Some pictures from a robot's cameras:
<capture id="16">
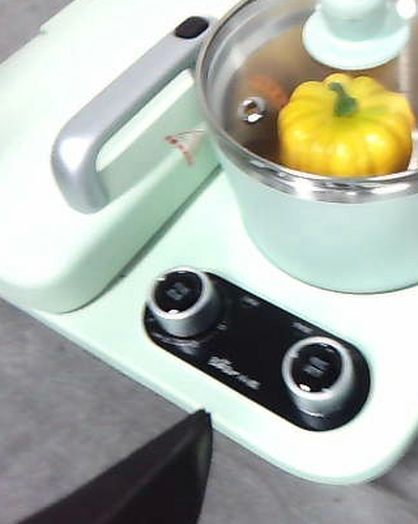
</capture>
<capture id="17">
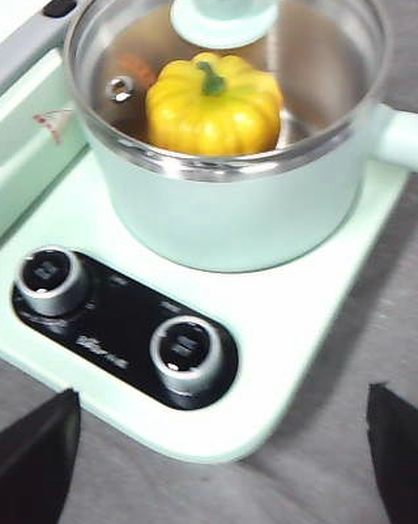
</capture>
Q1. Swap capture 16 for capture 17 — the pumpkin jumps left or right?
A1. left

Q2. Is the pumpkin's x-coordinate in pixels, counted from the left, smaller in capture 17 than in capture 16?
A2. yes

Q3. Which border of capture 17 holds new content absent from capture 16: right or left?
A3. right

